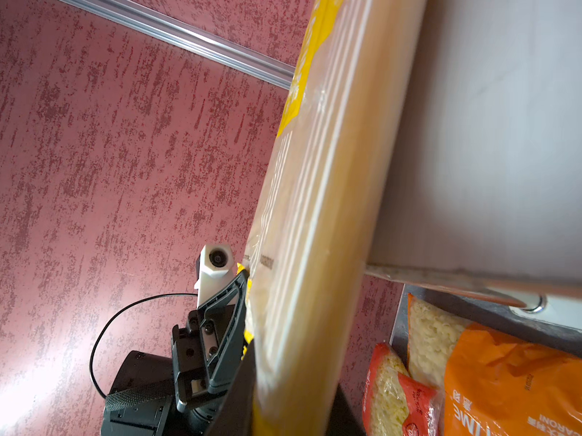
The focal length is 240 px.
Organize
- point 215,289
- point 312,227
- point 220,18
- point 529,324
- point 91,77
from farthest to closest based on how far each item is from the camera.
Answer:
point 91,77 > point 220,18 > point 529,324 > point 215,289 > point 312,227

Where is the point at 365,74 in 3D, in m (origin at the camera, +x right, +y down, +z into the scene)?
(0.017, -0.032, 0.058)

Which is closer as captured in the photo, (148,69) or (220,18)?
(220,18)

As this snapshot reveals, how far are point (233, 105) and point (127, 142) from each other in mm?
230

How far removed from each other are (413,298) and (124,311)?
577 millimetres

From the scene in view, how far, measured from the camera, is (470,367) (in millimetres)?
335

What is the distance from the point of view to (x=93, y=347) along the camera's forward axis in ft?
1.459

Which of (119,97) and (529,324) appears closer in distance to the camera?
(529,324)

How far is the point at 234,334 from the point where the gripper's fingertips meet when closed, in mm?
100

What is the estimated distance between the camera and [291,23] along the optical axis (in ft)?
1.318

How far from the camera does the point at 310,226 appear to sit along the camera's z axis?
0.203ft

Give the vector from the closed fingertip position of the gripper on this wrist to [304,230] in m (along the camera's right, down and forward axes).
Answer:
(0.008, -0.045, -0.032)

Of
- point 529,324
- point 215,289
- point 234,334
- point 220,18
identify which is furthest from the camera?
point 220,18

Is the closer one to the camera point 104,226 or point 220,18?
point 220,18

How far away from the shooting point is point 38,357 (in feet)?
1.557

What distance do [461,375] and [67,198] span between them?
721mm

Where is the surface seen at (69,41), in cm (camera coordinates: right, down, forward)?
(-43.6, -32.7, 45.7)

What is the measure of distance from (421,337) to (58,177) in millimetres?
730

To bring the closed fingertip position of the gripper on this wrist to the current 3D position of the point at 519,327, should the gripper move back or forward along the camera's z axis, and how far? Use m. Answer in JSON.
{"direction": "forward", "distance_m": 0.248}

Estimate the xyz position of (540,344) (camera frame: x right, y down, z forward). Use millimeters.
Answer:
(306, 145, 319)

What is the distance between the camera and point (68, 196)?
0.470 m

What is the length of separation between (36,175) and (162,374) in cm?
47.9

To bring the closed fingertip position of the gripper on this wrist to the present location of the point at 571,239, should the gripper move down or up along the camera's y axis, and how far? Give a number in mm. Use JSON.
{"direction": "up", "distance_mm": 45}

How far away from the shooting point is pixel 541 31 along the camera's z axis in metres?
0.041

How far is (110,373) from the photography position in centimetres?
50.3

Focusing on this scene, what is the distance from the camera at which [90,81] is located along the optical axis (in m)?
0.468

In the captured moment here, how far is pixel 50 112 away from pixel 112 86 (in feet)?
0.411
